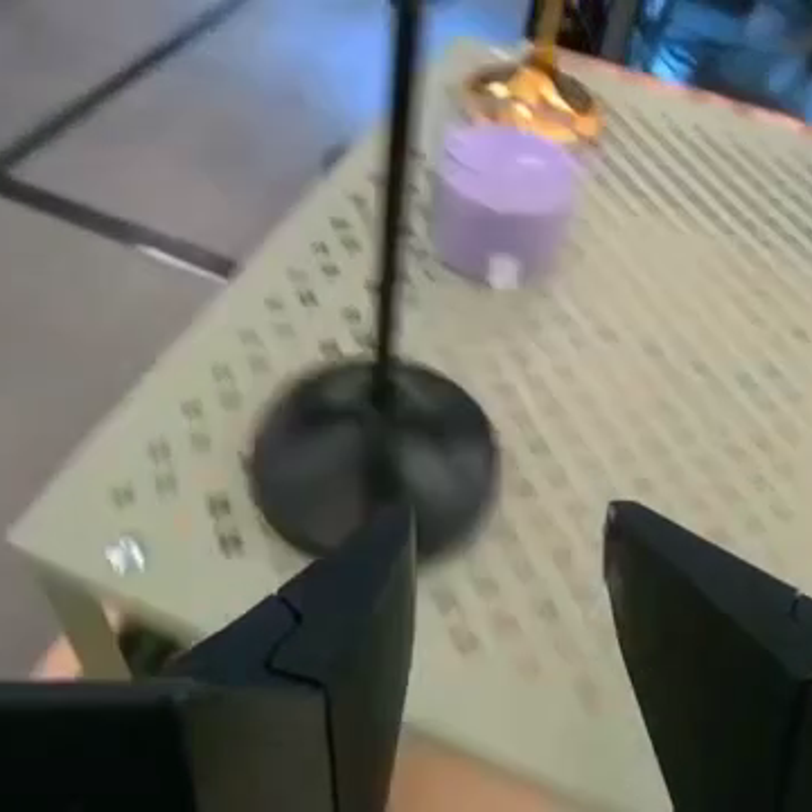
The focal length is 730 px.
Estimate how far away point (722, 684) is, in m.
0.070
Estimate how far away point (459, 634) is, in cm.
18.1
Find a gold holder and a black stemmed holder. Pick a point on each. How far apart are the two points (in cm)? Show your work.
Gold holder: at (526, 98), depth ≈ 31.9 cm
Black stemmed holder: at (377, 436), depth ≈ 19.1 cm
Offset across the image ≈ 15.3 cm
Depth offset = 31.9 − 19.1 = 12.8 cm
Straight-line distance = √(offset across the image² + depth offset²) = √(15.3² + 12.8²) = 19.9 cm
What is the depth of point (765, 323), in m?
0.265
